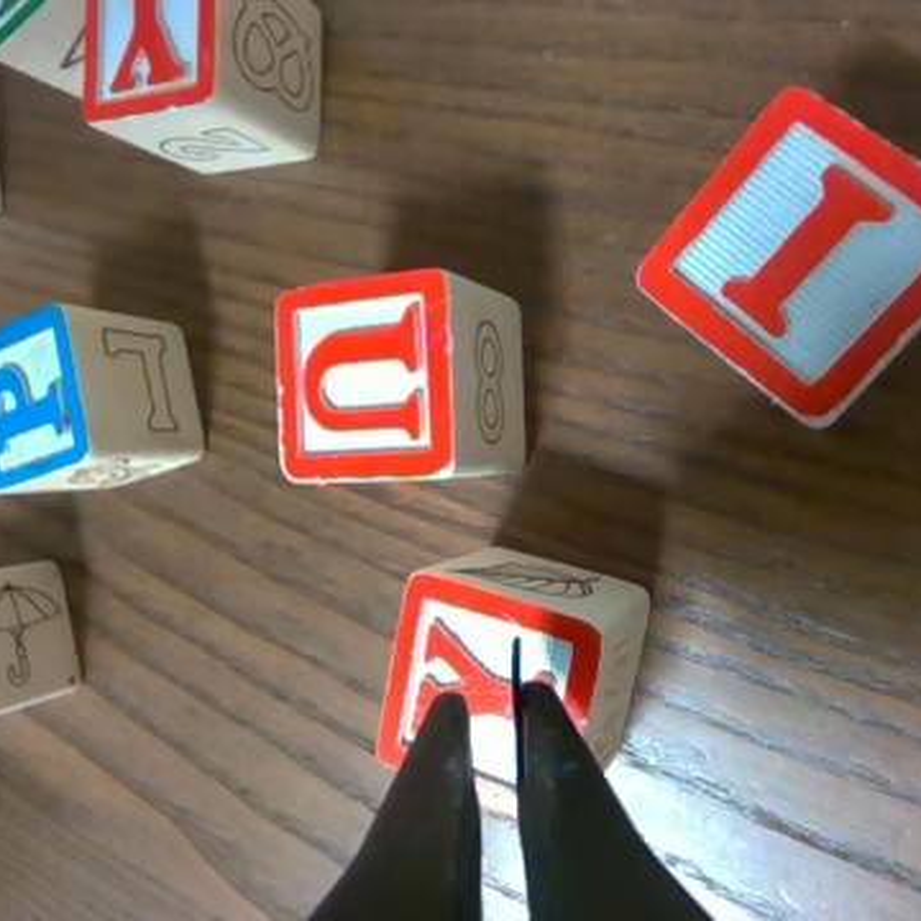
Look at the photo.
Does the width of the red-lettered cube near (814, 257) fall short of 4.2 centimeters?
yes
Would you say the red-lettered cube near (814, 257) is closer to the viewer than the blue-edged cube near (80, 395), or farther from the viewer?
closer
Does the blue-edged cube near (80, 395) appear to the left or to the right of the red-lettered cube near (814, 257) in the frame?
left
